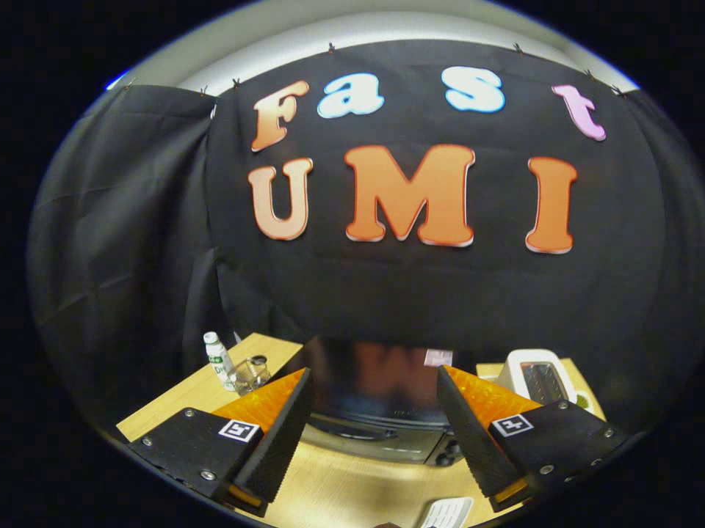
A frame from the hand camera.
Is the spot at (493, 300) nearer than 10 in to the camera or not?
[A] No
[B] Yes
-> [A] No
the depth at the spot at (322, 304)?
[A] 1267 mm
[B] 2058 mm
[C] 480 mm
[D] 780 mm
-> [D] 780 mm
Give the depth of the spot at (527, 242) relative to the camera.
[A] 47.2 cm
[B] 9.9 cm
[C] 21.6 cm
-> [A] 47.2 cm
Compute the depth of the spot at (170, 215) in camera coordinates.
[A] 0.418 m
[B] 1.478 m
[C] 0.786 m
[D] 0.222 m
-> [C] 0.786 m
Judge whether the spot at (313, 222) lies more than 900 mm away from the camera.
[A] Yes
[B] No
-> [B] No
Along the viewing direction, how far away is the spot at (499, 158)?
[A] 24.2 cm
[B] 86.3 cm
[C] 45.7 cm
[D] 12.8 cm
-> [C] 45.7 cm
